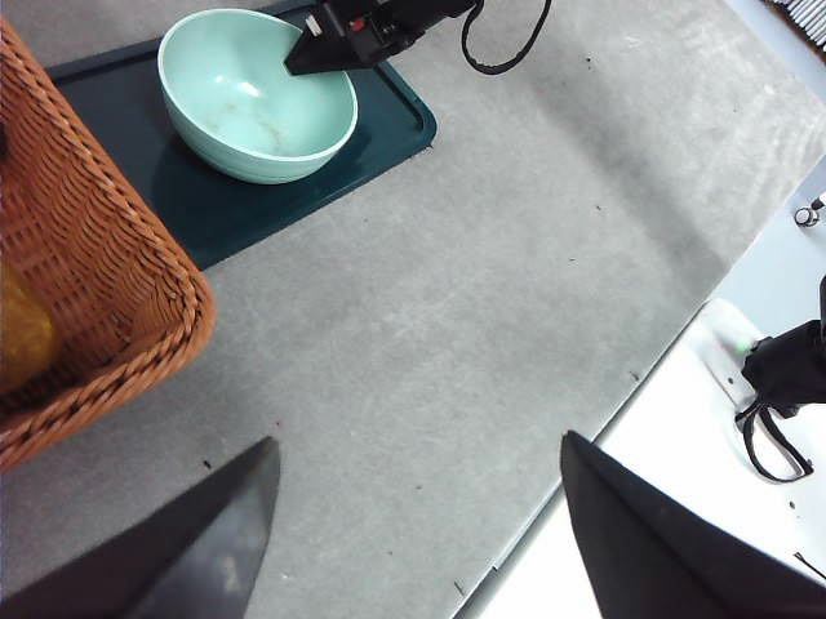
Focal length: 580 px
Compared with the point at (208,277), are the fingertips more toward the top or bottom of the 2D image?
bottom

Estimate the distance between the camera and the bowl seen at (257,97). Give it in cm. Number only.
42.6

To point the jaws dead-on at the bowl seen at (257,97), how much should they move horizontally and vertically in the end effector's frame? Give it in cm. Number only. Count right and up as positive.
-12.1, 6.7

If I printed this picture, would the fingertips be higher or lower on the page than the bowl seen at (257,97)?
lower

